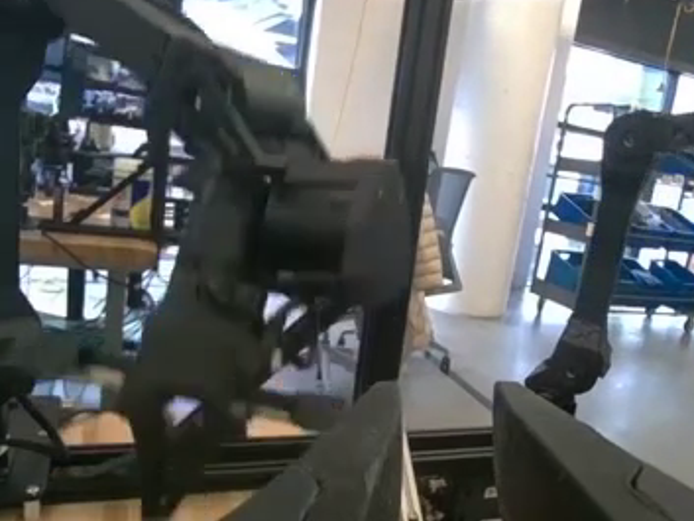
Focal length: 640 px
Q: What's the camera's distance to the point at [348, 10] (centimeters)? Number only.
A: 447.2
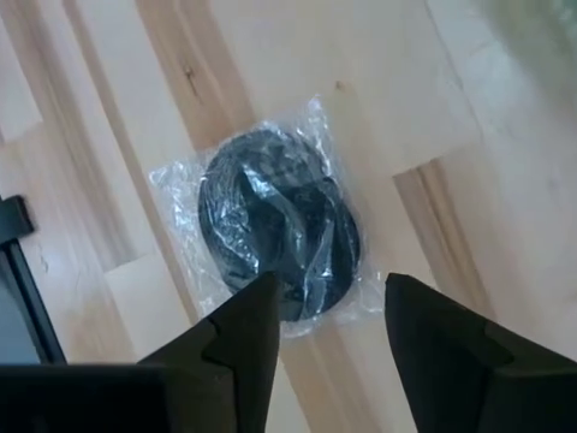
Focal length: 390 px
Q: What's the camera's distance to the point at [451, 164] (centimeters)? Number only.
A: 17.7
